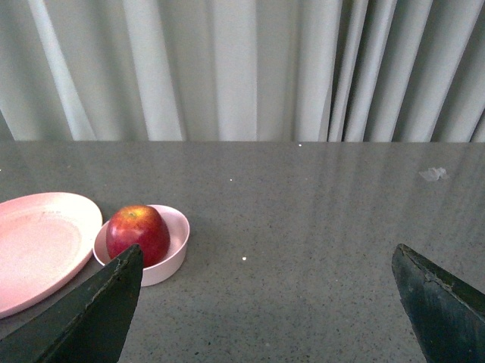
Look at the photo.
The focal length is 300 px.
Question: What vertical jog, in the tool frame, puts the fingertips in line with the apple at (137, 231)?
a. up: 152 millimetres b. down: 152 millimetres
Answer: b. down: 152 millimetres

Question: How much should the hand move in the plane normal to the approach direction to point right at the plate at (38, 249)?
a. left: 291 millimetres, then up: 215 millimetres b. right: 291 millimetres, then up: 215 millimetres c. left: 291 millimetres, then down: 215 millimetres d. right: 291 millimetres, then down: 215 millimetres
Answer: c. left: 291 millimetres, then down: 215 millimetres

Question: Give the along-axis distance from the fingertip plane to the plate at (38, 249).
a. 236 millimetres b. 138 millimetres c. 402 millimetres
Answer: a. 236 millimetres

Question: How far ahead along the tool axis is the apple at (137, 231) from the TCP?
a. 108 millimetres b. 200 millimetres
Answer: b. 200 millimetres

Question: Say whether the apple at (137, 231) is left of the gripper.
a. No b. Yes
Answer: b. Yes

